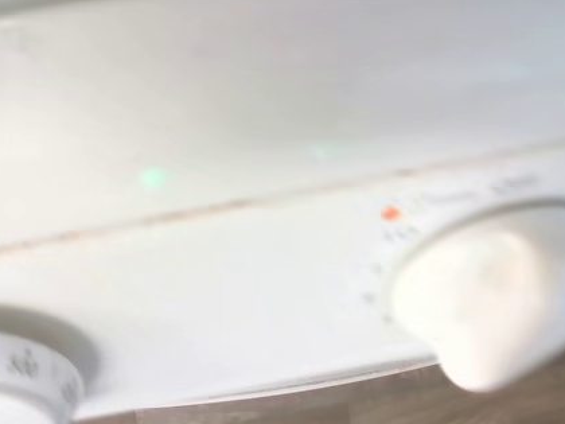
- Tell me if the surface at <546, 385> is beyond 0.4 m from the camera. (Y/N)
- Y
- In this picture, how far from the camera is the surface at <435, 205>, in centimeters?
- Roughly 16.9 cm
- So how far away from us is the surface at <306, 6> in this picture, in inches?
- Roughly 5.4 in
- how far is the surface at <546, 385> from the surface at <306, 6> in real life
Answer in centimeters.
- Roughly 102.9 cm
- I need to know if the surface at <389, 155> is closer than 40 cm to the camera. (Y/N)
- Y
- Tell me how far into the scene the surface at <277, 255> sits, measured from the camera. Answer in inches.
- Roughly 6.8 in
